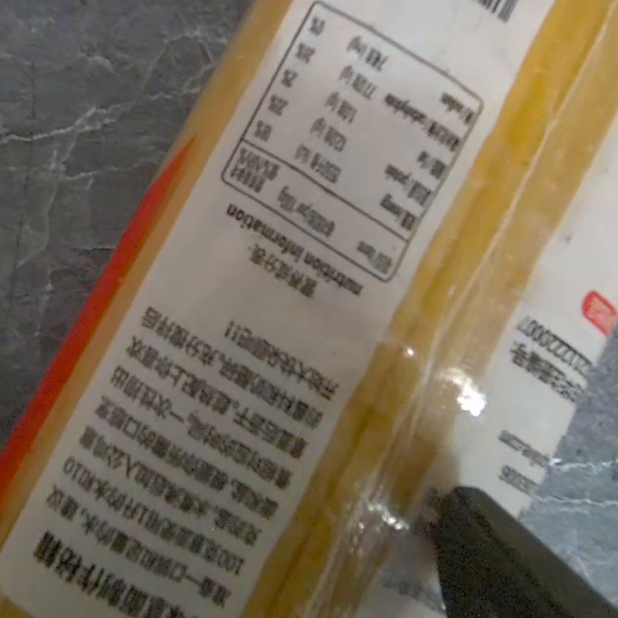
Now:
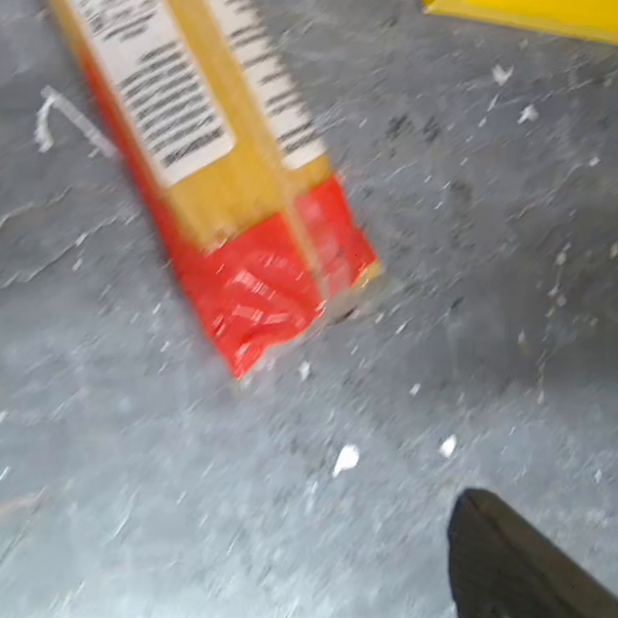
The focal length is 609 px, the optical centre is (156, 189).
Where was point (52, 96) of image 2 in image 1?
hidden
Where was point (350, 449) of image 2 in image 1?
out of view
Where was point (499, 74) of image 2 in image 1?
out of view
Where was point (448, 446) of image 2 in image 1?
out of view
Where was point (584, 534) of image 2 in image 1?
out of view
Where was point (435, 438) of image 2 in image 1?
out of view
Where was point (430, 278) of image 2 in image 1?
out of view
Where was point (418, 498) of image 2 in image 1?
out of view
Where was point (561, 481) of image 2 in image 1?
out of view
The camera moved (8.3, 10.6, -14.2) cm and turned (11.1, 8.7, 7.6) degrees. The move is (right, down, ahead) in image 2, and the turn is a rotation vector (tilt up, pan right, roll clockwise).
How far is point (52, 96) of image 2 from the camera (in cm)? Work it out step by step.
Same point in image 1: hidden, so can't triangulate
Depth ≈ 26.1 cm
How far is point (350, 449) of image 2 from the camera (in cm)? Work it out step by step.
Same point in image 1: out of view, so can't triangulate
Depth ≈ 26.1 cm
